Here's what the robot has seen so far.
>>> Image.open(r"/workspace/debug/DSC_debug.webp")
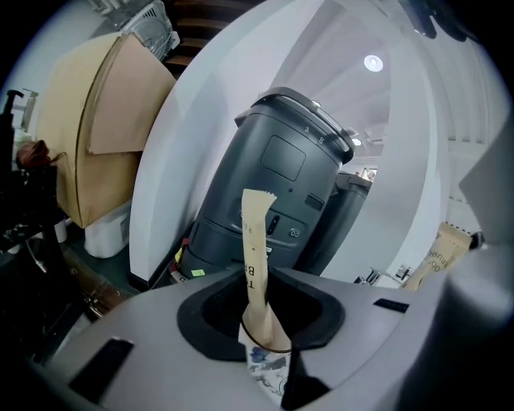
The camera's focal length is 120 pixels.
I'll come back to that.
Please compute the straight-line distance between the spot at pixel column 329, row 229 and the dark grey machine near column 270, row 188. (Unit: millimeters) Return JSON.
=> {"result_mm": 596}
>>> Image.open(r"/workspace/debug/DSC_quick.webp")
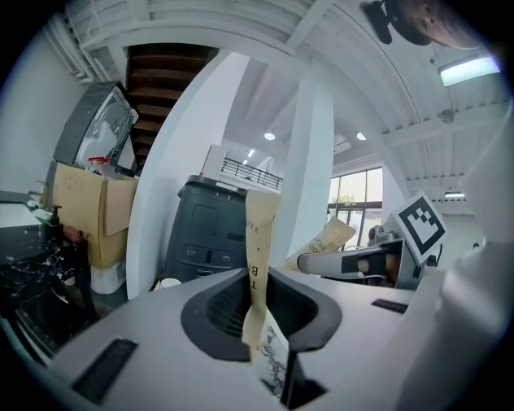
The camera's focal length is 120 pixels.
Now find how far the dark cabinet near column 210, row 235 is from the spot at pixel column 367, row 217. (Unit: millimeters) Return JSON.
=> {"result_mm": 6823}
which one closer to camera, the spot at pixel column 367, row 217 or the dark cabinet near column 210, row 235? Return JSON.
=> {"result": "dark cabinet near column 210, row 235"}
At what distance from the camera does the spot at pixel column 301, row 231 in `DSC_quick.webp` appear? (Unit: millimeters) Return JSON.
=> {"result_mm": 590}
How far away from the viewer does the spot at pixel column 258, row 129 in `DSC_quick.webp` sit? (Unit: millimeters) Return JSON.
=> {"result_mm": 5294}
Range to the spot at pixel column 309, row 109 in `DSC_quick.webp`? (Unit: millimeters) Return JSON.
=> {"result_mm": 697}
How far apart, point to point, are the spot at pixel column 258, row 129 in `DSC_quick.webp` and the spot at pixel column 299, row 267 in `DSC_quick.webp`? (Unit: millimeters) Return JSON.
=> {"result_mm": 6322}
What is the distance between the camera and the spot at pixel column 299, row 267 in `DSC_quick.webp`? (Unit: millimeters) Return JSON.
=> {"result_mm": 152}
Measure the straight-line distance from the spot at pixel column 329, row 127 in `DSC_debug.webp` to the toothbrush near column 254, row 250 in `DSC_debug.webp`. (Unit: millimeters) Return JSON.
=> {"result_mm": 527}
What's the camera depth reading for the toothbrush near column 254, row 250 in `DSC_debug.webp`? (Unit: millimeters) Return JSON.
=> {"result_mm": 89}
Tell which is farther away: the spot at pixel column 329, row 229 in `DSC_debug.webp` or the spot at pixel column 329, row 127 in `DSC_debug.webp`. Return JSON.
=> {"result": "spot at pixel column 329, row 229 in `DSC_debug.webp`"}
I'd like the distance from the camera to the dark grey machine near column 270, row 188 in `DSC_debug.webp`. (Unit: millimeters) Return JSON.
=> {"result_mm": 447}
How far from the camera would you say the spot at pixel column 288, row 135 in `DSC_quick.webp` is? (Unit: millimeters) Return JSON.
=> {"result_mm": 5439}
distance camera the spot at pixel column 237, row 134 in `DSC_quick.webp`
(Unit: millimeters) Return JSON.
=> {"result_mm": 5303}
